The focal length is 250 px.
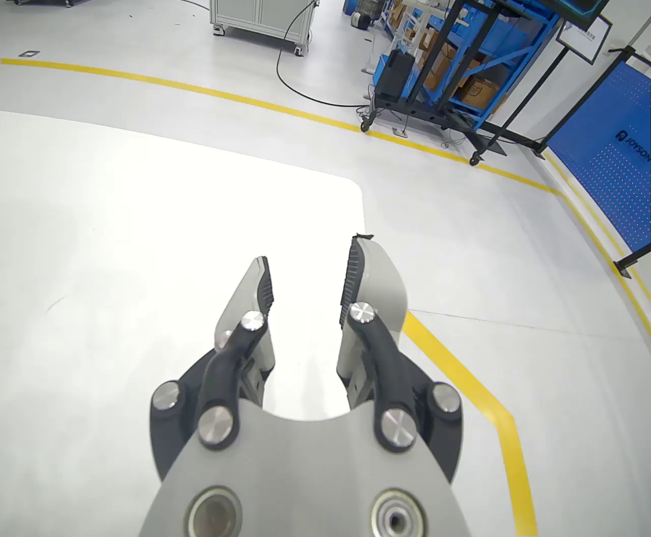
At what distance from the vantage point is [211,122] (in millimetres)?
1557

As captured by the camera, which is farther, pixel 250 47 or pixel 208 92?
pixel 250 47

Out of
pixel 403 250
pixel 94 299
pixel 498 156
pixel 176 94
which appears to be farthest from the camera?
pixel 498 156

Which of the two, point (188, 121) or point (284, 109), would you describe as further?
point (284, 109)

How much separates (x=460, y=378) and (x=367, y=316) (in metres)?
1.18

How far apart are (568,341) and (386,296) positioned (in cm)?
182.2

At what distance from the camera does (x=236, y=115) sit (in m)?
1.65

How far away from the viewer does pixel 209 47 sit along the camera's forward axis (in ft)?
7.29

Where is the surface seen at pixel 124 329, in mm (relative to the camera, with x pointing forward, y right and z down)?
(239, -189, 70)

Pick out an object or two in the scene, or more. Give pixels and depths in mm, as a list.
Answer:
- table (127, 202): 313 mm

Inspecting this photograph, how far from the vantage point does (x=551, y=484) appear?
2.641 ft

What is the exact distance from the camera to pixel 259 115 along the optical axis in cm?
170.2

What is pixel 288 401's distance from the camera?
23.8 centimetres

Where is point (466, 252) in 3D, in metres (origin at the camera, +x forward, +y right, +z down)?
(1.382, 0.901, -0.037)

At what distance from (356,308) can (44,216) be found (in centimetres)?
39.6

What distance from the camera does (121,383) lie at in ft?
0.71

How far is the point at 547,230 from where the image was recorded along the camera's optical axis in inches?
67.83

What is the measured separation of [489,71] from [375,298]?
3.16 metres
